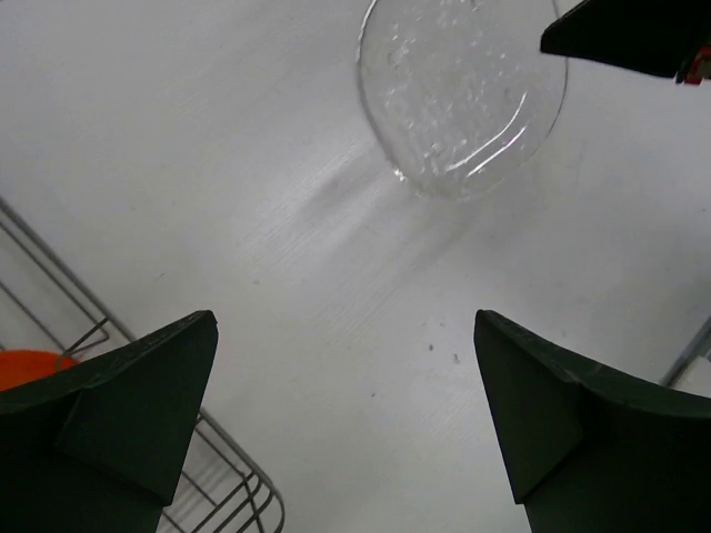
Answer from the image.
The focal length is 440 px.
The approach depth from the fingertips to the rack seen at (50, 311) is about 4.6 in.
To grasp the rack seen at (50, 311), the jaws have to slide left.
